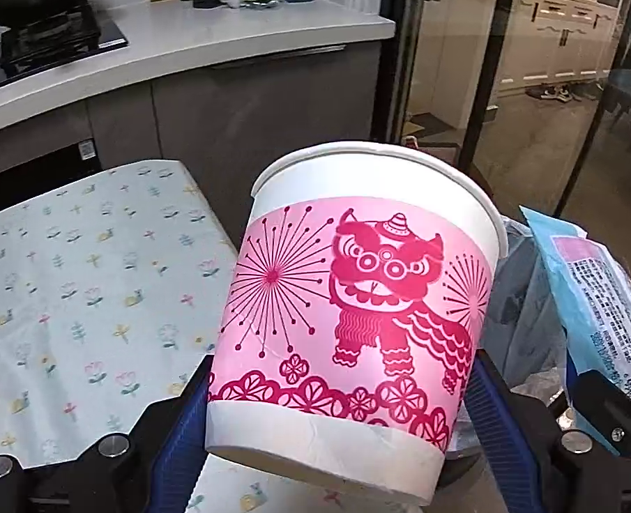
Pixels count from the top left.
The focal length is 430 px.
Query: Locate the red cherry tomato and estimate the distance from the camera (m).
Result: I'd need a view that shows the red cherry tomato, and this one doesn't.
Query: From this vantage point, how far off is the flower-print table at column 76, row 295 in m? Reply in plain English.
Result: 0.344 meters from the camera.
Query: Where in the image can you see the pink-and-white paper cup?
Result: column 362, row 323
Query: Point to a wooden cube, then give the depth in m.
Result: I can't answer that: there isn't a wooden cube in the photo.
Query: Please compare the spot at pixel column 46, row 215 and the spot at pixel column 408, row 243 and say which is nearer to the camera. Reply in plain English.
Result: The spot at pixel column 408, row 243, I think.
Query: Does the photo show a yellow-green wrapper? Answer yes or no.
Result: no
